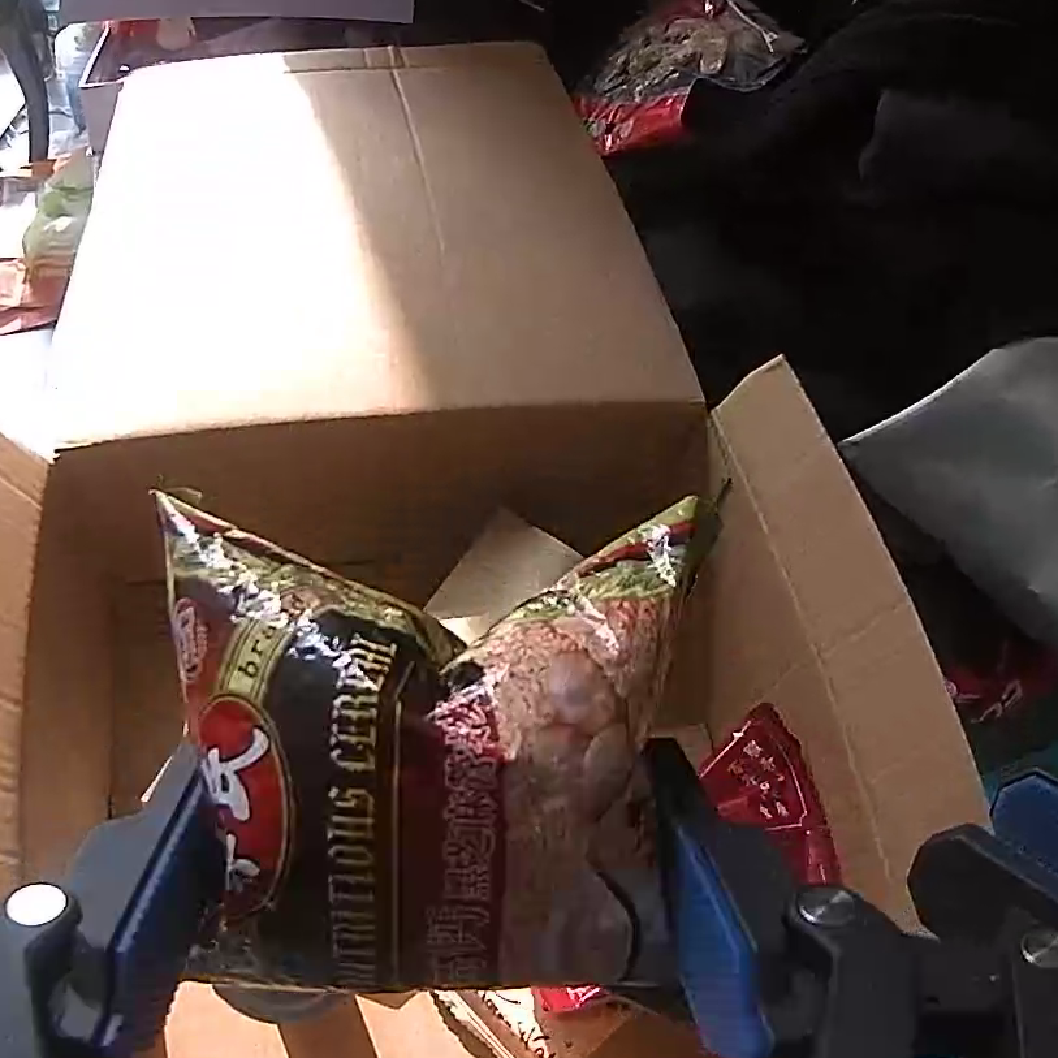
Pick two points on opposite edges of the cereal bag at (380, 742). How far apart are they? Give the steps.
True size ≈ 5.4 cm
Endpoints: (188, 740), (644, 746)
Apparent size = √((644 − 188)² + (746 − 740)²) = 456 px
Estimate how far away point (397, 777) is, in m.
0.082
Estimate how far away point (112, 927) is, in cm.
7.0
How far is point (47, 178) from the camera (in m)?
1.023
